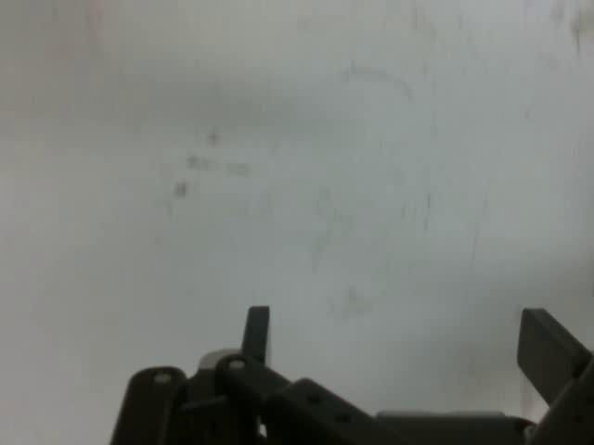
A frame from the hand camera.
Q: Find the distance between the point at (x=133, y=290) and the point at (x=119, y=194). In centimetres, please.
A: The distance is about 5.6 cm.
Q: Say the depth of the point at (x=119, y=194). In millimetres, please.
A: 324 mm.
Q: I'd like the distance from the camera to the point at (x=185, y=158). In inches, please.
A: Looks like 12.7 in.
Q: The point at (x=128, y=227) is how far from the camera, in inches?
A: 12.8 in or so.
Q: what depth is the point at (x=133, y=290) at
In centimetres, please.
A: Depth: 32.6 cm.
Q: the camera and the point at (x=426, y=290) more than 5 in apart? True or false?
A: true
